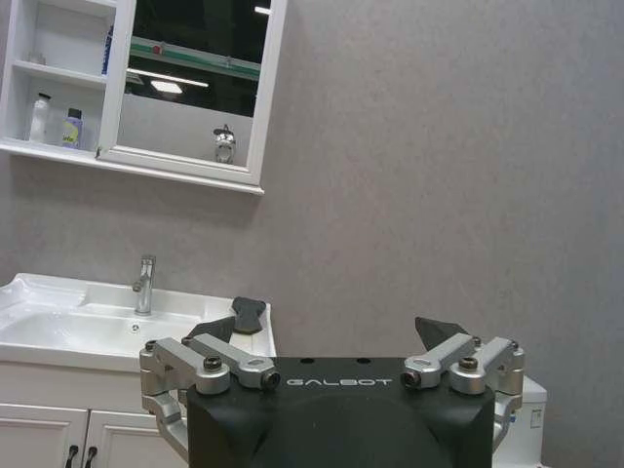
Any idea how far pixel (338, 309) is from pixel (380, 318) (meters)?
0.16 m
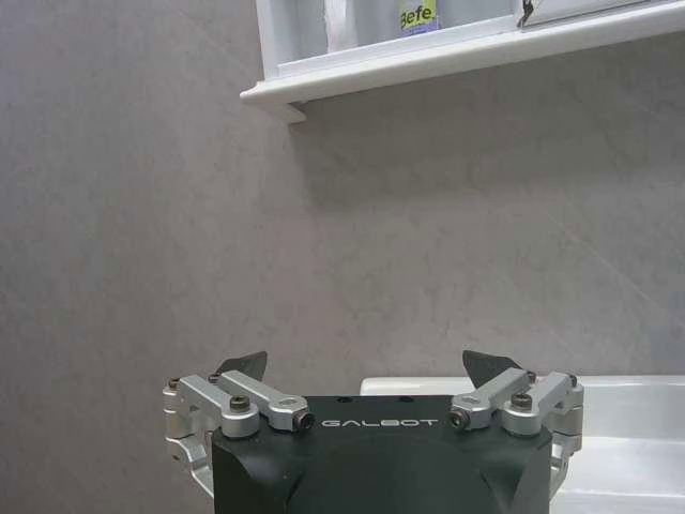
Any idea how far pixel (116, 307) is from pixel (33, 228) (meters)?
0.21 m
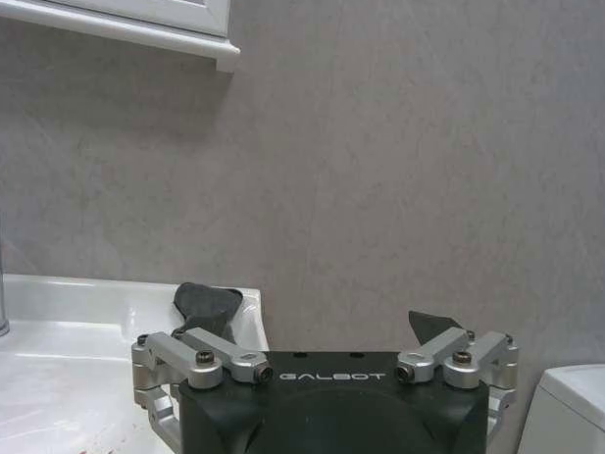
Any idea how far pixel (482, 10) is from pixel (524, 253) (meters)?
0.49 m
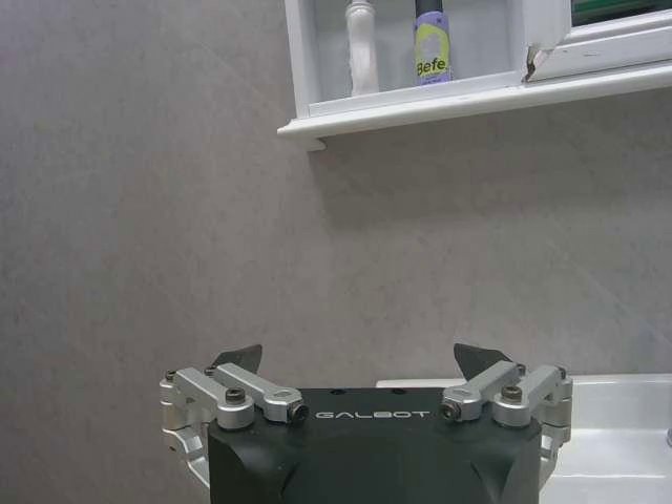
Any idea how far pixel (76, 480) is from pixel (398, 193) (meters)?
0.84 m
